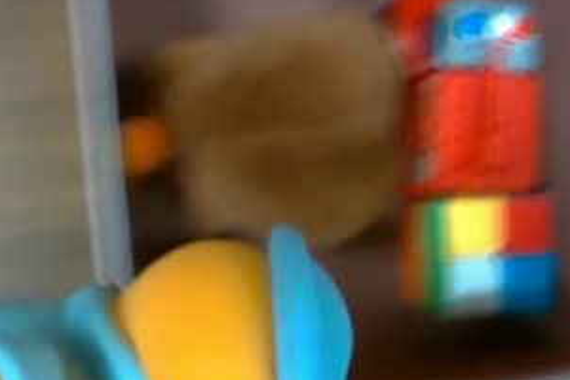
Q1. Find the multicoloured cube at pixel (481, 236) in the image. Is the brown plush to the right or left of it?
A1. left

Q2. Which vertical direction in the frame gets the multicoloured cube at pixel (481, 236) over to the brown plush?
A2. up

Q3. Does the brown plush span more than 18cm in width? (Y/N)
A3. N

